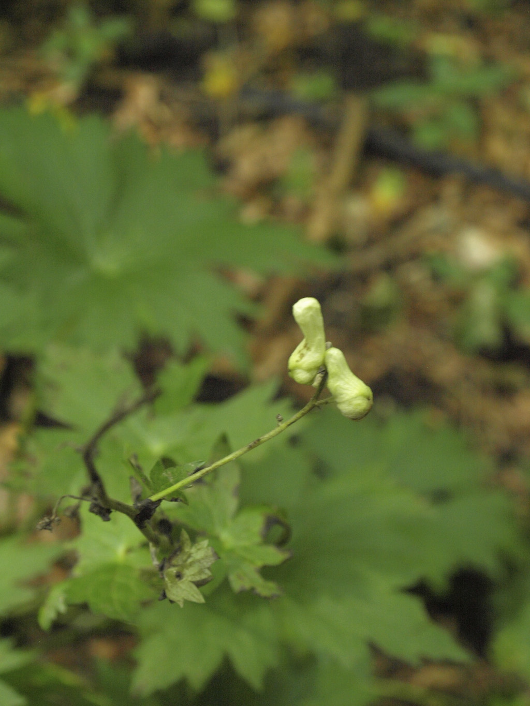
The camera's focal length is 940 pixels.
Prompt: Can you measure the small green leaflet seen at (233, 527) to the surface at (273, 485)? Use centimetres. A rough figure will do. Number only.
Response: 9

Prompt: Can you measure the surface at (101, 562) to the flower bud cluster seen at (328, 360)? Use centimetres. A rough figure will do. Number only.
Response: 8

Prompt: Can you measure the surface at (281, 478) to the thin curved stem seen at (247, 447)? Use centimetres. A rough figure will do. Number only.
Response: 13

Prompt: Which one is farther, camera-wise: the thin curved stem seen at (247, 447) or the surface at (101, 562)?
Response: surface at (101, 562)

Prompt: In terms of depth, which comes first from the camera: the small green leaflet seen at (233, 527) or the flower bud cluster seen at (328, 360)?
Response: flower bud cluster

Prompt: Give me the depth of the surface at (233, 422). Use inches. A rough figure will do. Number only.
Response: 11

